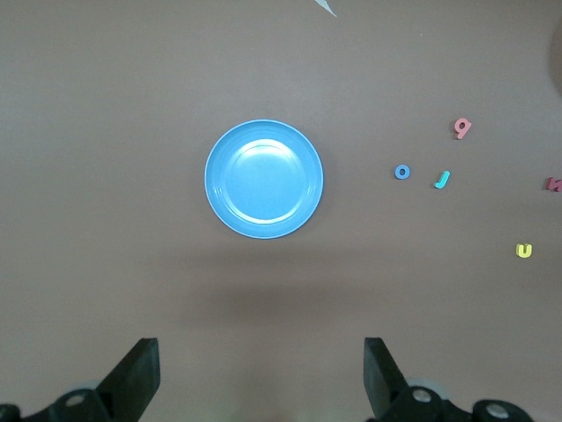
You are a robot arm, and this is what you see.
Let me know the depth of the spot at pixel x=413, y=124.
0.590 m
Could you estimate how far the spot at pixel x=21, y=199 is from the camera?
0.604 m
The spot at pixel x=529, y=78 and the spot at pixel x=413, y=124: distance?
0.208 m
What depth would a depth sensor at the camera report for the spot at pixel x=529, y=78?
0.580 m
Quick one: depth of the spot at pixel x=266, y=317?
0.632 m
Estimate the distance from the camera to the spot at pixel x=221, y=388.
0.649 m
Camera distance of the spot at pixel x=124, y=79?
0.579 m
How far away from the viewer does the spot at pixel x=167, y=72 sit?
0.577 m
